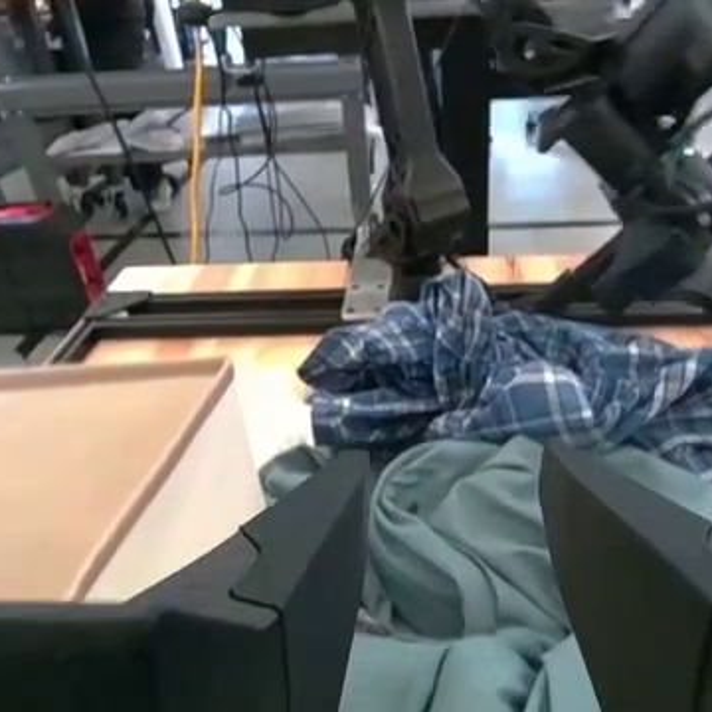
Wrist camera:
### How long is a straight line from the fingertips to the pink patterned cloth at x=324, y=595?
pink patterned cloth not visible

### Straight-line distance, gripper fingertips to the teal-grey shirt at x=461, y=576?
254mm

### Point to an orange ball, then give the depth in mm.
no orange ball in this image

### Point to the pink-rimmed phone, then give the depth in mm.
pink-rimmed phone not found

